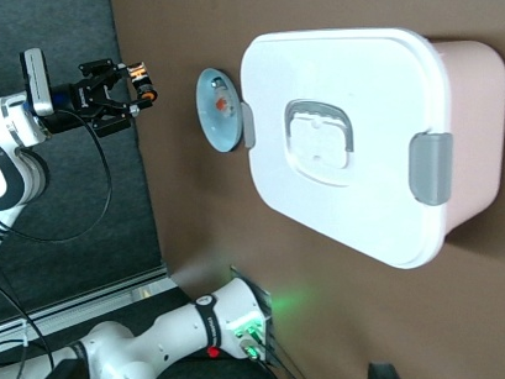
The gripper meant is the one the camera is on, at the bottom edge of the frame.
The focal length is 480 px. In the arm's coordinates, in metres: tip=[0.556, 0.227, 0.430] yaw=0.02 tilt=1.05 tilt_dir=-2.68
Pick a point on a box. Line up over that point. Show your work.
Box: at (359, 136)
Going straight down, the gripper lands: right of the image
Error right in the image ≈ -0.226 m
Error up in the image ≈ -0.044 m
Image right, in the arm's axes = (cos(yaw), sin(yaw)) = (cos(0.02), sin(0.02)) = (1.000, 0.020)
Image up, in the arm's axes = (-sin(yaw), cos(yaw)) = (-0.020, 1.000)
Move = error right × image right + error up × image up = -0.226 × (1.000, 0.020) + (-0.044) × (-0.020, 1.000) = (-0.225, -0.049) m
New position = tip + move = (0.556, 0.227) + (-0.225, -0.049) = (0.331, 0.178) m
Distance to move = √((-0.225)² + (-0.049)²) = 0.230 m
Lined up before moving (within 0.02 m)? 0.230 ≥ 0.02, so no
